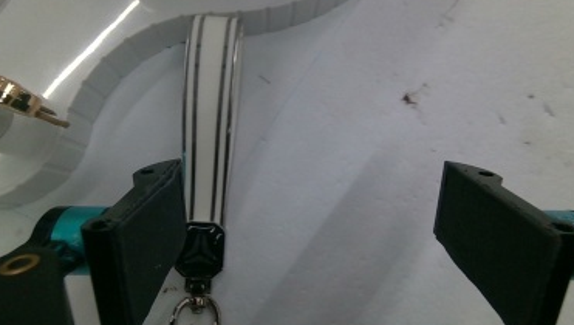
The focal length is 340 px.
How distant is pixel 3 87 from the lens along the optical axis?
0.08m

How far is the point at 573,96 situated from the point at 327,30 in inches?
4.19

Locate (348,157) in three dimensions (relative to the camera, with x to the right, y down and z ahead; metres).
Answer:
(0.024, -0.002, 0.131)

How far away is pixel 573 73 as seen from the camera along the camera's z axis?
14.4cm

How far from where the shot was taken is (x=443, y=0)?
5.72 inches

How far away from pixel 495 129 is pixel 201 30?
12.0cm

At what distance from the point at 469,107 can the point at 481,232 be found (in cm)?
7.6

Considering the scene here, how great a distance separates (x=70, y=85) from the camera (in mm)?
113

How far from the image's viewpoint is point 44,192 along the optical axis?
119mm

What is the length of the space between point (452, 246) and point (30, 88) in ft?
0.47

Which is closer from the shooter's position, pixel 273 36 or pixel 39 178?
pixel 39 178

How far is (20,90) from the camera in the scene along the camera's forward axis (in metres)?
0.08

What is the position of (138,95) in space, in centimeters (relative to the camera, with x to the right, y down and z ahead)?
(-5.8, -2.6, 12.8)

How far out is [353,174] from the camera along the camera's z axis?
13.0 cm

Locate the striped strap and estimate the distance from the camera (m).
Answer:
(211, 116), 0.114 m

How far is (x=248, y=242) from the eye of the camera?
4.85 inches

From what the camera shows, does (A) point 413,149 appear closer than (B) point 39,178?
No
